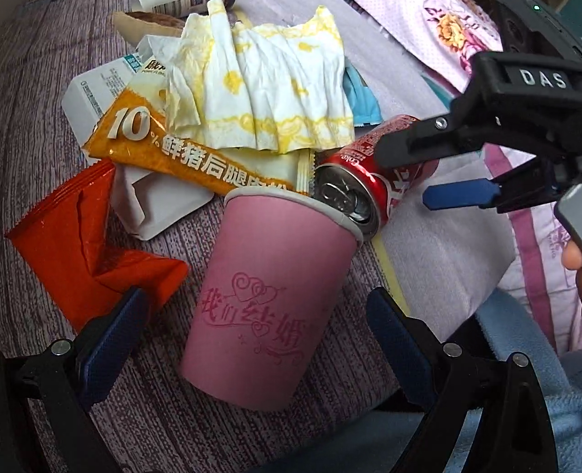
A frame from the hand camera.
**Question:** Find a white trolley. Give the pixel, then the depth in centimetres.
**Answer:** I don't see a white trolley.

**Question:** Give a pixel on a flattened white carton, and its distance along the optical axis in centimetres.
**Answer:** x=90, y=95, 13 cm

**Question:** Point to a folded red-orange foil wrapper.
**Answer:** x=81, y=246

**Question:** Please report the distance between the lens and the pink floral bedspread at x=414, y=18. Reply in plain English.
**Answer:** The pink floral bedspread at x=414, y=18 is at a depth of 51 cm.

